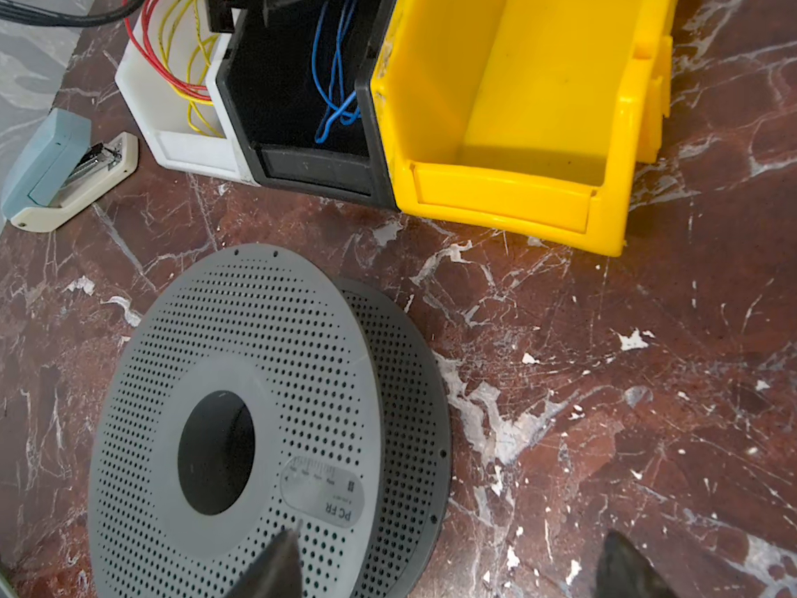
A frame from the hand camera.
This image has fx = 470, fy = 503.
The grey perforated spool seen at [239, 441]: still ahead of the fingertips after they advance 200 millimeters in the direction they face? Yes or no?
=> no
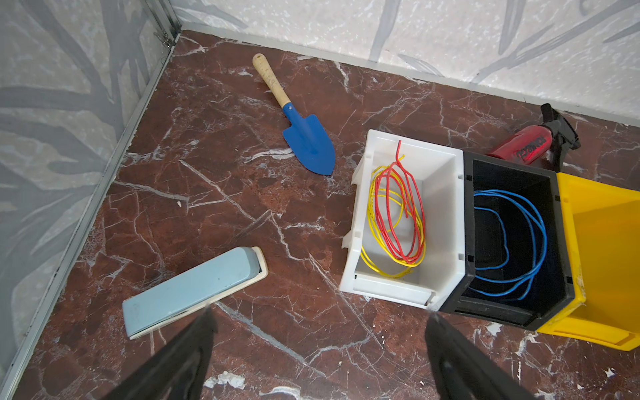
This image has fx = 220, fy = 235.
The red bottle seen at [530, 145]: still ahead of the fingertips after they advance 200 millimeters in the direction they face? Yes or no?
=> yes
